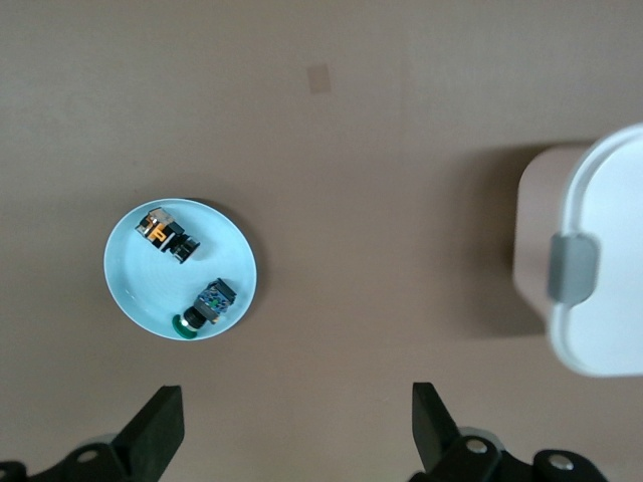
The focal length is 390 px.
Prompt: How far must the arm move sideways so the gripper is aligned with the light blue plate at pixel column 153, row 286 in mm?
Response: 208 millimeters left, roughly.

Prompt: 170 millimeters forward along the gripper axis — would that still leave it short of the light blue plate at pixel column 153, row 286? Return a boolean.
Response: True

